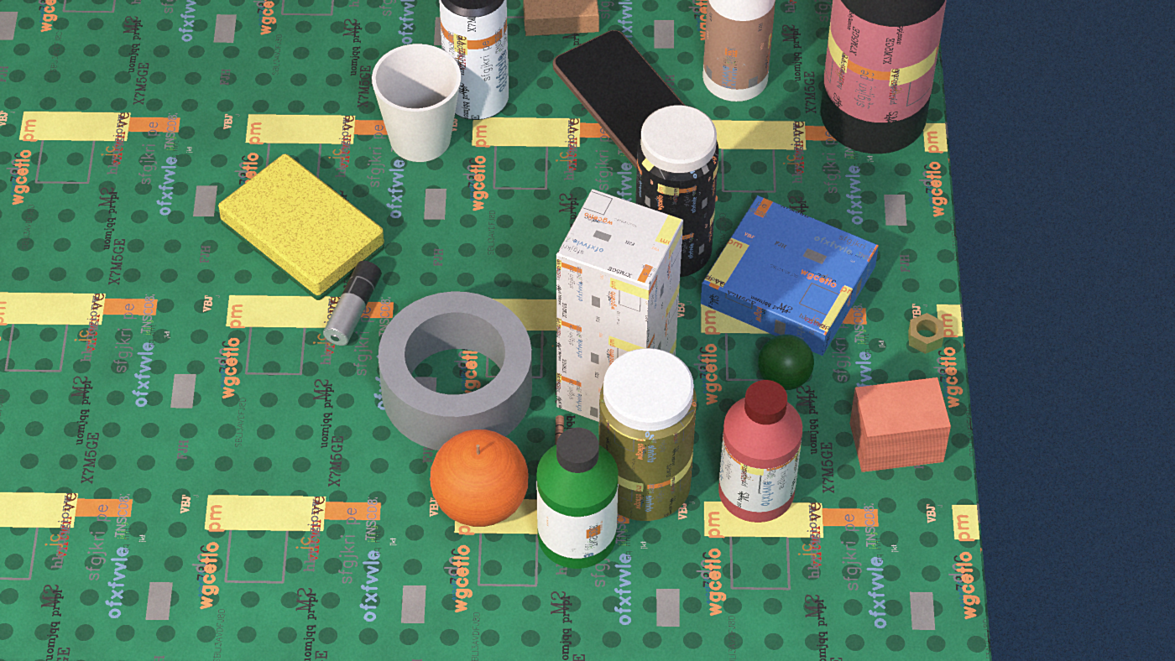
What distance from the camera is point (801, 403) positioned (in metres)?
2.14

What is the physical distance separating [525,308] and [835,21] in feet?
1.09

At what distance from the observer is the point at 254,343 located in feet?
7.11

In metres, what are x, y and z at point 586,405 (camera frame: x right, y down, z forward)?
(-0.001, 0.057, 2.115)

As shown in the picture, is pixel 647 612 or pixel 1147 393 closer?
pixel 647 612

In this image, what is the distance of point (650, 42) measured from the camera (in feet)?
7.71

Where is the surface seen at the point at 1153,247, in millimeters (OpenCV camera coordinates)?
(649, -96, 3203)

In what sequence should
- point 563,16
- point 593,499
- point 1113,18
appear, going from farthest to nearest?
point 1113,18 > point 563,16 > point 593,499

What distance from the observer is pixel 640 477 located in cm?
202.1

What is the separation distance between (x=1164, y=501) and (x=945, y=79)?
62.5 cm

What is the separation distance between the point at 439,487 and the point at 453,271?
0.24 m

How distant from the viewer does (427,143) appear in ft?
7.38

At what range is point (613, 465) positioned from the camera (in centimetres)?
199.9

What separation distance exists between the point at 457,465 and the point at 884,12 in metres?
0.48

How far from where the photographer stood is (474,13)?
2.19 metres

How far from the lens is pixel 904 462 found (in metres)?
2.10

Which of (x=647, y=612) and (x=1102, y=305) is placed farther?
(x=1102, y=305)
